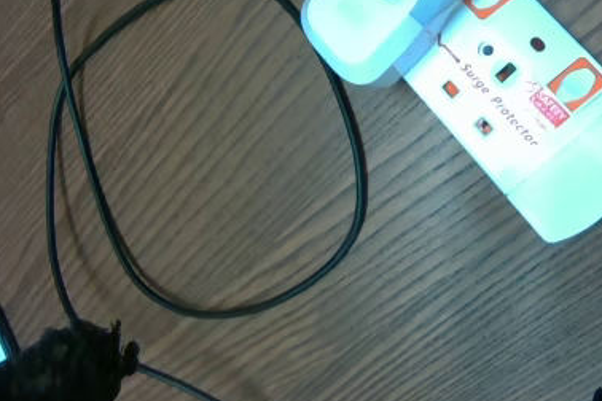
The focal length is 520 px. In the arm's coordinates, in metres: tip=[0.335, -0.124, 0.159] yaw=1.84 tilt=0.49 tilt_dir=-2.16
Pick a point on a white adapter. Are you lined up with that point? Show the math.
White adapter: at (375, 0)
Going straight down, the gripper lands at: (488, 212)
Error right in the picture ≈ -0.039 m
Error up in the picture ≈ 0.092 m
Picture right, in the arm's axes = (cos(yaw), sin(yaw)) = (cos(1.84), sin(1.84)) = (-0.266, 0.964)
Picture up, in the arm's axes = (-sin(yaw), cos(yaw)) = (-0.964, -0.266)
Move = error right * picture right + error up * picture up = -0.039 * (-0.266, 0.964) + 0.092 * (-0.964, -0.266) = (-0.078, -0.062) m
New position = tip + move = (0.335, -0.124) + (-0.078, -0.062) = (0.257, -0.186) m
Distance to move = sqrt((-0.078)^2 + (-0.062)^2) = 0.100 m
Lined up (within 0.02 m)? 0.100 >= 0.02, so no
